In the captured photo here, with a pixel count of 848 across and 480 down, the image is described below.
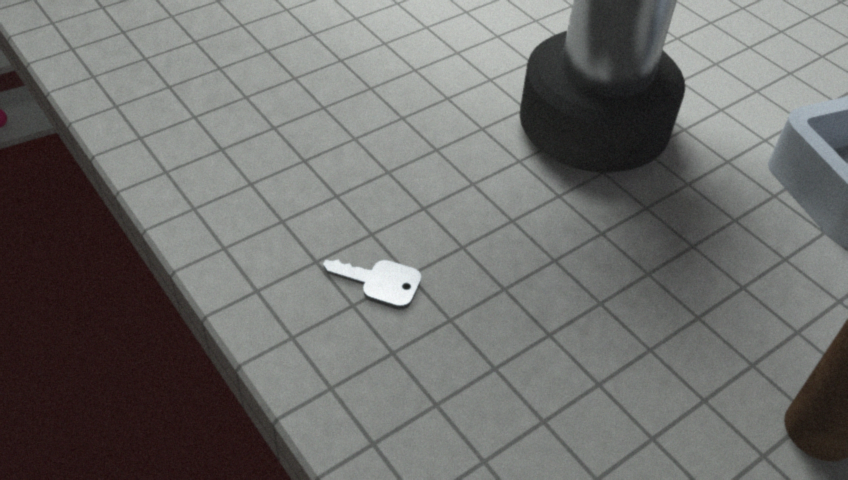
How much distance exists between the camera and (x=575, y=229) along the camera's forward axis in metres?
0.376

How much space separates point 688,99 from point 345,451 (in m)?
0.257

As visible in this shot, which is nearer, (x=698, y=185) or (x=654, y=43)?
(x=654, y=43)

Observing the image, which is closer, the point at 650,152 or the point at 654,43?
the point at 654,43

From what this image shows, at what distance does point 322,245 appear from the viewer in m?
0.364

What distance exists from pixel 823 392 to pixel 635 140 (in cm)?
14.0

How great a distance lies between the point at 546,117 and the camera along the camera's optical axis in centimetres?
39.0

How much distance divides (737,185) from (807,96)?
8.6 centimetres

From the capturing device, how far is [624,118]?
1.234 feet

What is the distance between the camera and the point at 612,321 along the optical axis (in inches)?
13.54

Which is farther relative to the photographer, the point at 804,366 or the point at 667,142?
the point at 667,142

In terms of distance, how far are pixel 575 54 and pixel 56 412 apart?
1161 millimetres

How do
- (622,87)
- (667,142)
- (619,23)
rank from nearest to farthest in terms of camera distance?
(619,23)
(622,87)
(667,142)

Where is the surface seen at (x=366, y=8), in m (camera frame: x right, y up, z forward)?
(-0.032, 0.128, 0.483)

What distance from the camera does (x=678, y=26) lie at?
48.4 centimetres

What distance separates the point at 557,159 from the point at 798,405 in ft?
0.495

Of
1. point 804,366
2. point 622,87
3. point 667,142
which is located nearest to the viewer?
point 804,366

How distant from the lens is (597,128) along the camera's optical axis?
0.378 meters

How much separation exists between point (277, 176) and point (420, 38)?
4.97 inches

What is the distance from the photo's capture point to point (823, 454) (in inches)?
11.91

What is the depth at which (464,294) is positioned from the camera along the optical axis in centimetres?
35.0

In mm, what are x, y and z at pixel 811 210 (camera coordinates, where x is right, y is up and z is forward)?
(171, 13, 386)

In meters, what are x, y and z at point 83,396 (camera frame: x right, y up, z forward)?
(-0.516, -0.237, 1.325)
